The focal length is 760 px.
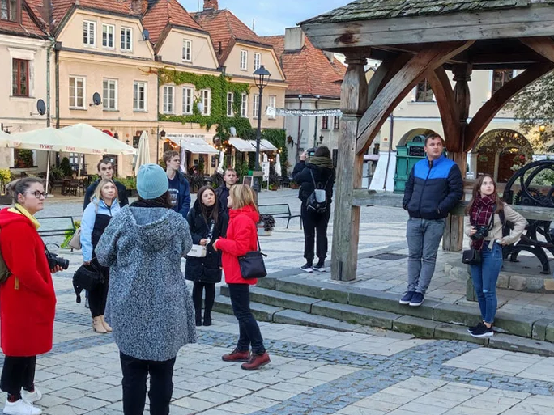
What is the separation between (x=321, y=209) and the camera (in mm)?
9932

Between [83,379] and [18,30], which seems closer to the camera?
[83,379]

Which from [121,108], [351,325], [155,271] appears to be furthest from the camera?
[121,108]

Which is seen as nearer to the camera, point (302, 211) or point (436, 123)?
point (302, 211)

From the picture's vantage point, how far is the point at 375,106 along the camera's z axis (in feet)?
27.9

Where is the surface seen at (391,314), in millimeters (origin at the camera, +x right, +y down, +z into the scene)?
(1195, 1124, 8058)

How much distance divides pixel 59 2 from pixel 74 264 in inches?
905

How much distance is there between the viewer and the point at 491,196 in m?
7.22

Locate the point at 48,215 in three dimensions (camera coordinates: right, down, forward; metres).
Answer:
(-6.35, 0.22, 20.58)

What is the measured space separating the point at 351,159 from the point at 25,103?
79.0 feet

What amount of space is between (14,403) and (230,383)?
5.57 feet

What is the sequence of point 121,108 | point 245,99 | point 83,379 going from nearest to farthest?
1. point 83,379
2. point 121,108
3. point 245,99

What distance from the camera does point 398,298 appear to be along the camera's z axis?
8212 mm

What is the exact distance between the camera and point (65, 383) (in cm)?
590

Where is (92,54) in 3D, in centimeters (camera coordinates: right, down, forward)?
(-796, -662, 3228)

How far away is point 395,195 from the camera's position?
8.63m

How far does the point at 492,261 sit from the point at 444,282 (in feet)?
7.60

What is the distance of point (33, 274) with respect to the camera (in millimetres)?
4852

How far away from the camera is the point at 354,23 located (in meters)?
8.30

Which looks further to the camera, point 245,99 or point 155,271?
point 245,99

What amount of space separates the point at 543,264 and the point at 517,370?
3.21m

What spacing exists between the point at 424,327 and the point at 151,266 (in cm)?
392

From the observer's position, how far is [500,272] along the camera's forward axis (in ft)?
30.6
